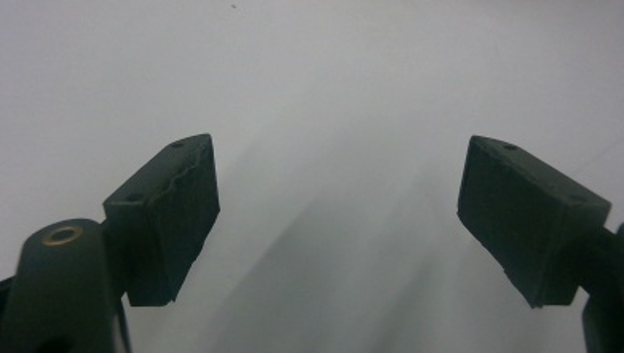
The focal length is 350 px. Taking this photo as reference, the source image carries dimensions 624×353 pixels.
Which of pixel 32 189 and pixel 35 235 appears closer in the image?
pixel 35 235

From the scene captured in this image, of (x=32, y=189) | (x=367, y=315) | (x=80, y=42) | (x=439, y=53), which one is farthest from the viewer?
(x=80, y=42)

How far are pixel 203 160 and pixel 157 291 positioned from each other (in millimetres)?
36

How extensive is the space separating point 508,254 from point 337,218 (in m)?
0.056

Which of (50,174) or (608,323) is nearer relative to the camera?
(608,323)

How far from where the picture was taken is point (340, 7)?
0.616 ft

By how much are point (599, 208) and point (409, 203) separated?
62mm

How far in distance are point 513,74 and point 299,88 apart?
0.097 meters

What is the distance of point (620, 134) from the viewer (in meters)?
0.134

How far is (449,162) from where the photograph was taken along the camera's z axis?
133mm

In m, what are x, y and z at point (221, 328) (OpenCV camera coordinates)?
(-0.028, 0.047, 0.109)

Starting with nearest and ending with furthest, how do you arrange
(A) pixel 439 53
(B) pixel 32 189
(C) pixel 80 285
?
1. (C) pixel 80 285
2. (B) pixel 32 189
3. (A) pixel 439 53

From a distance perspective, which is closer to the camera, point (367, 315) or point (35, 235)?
point (35, 235)

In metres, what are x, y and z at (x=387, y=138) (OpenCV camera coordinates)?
(0.031, -0.016, 0.141)

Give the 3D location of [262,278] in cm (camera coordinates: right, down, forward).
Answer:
(-1.6, 3.4, 11.6)

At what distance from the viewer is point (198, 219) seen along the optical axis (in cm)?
9.2

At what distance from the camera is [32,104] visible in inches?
6.53

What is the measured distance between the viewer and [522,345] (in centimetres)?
10.0

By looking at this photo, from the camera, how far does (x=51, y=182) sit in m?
0.142

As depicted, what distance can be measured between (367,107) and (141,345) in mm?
120

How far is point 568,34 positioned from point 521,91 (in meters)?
0.049

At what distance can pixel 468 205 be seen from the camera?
9.9 cm

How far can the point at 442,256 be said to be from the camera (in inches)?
4.53
